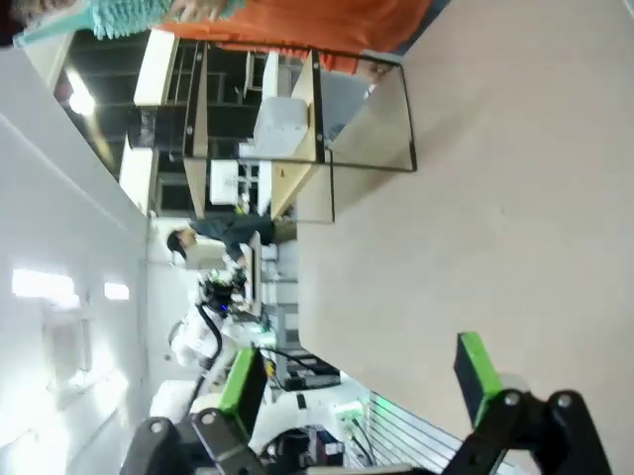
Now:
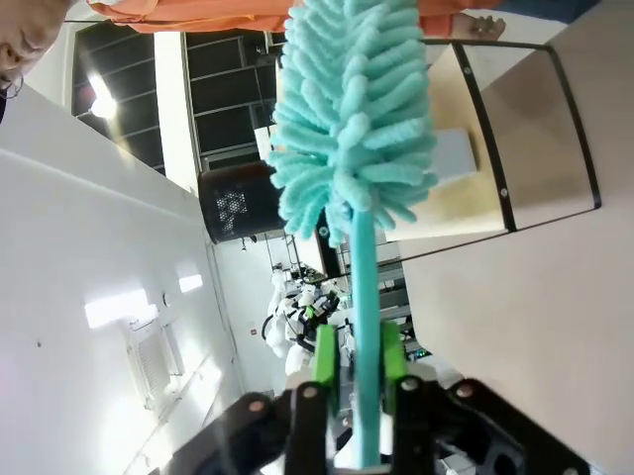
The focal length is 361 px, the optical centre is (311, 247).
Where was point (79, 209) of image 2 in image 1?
[34, 181]
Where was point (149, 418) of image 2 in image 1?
[48, 400]
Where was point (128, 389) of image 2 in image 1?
[34, 365]
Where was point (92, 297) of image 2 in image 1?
[20, 266]
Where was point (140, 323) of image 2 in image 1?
[60, 307]
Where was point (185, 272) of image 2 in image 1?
[113, 279]
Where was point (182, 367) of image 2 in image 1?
[90, 365]
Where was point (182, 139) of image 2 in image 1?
[144, 152]
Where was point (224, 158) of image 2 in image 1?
[177, 185]
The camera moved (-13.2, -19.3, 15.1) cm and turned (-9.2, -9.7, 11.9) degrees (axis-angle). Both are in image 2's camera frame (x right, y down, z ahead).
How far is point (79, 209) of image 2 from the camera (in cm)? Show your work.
Match in image 1: (34, 181)
Lens distortion: too large to triangulate
Depth ~ 245.4 cm
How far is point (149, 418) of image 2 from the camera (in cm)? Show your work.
Match in image 1: (48, 400)
Lens distortion: too large to triangulate
Depth ~ 273.4 cm
